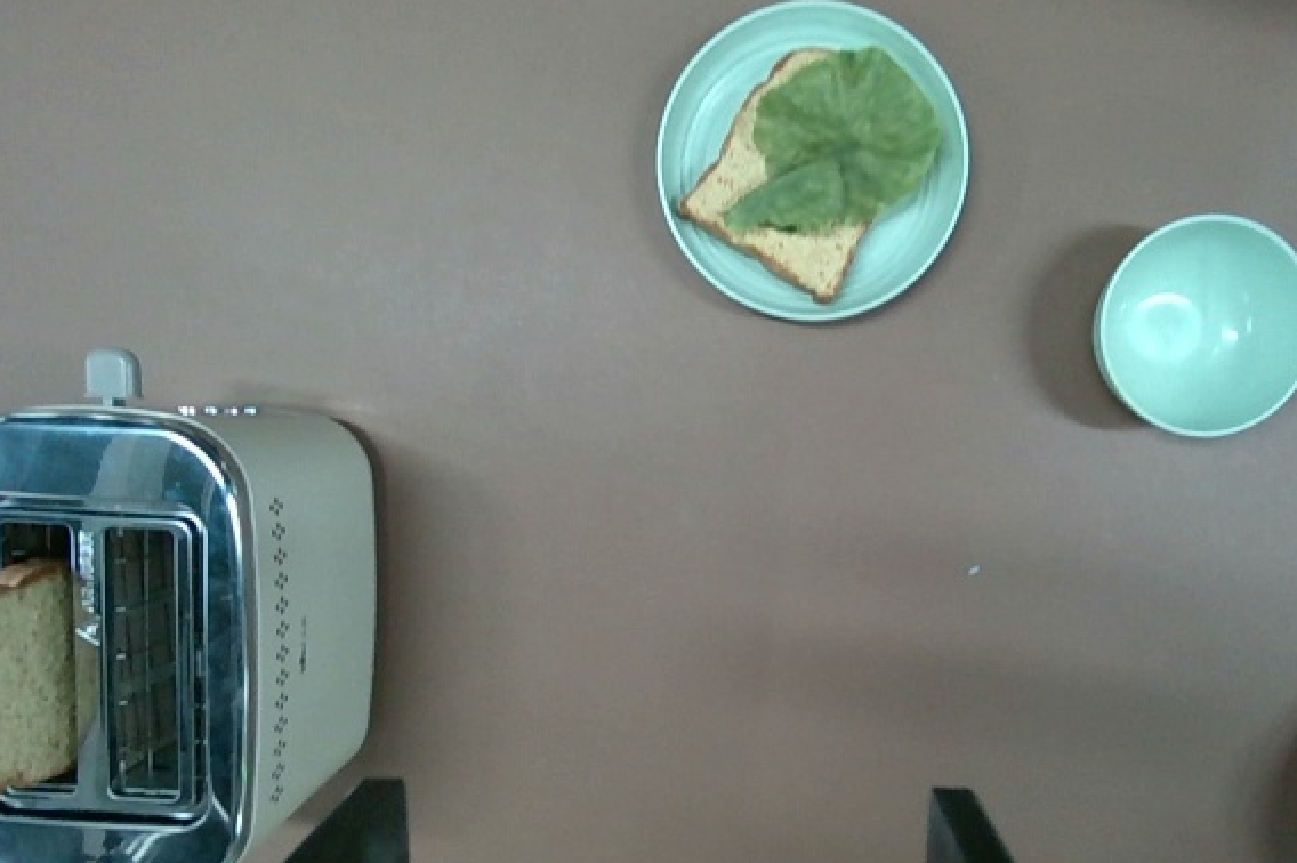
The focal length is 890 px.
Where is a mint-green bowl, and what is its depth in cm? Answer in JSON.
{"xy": [1206, 325], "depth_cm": 57.8}
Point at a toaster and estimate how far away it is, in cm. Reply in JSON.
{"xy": [211, 530], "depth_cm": 43.3}
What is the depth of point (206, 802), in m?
0.45
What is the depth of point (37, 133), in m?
0.58
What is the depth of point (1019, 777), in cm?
62.2
